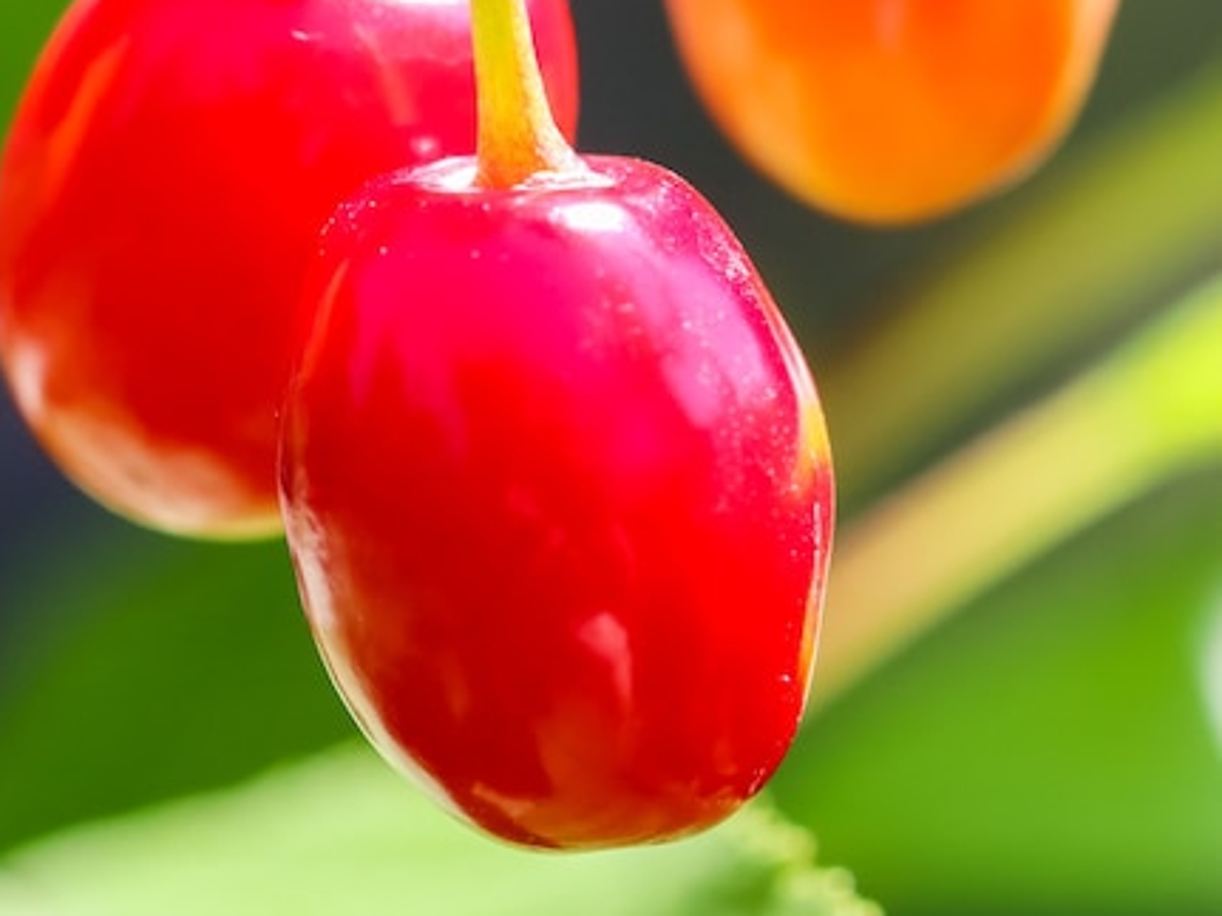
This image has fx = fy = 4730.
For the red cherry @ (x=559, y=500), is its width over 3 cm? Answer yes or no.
no

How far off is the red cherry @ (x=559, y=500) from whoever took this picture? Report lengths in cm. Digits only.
10.7

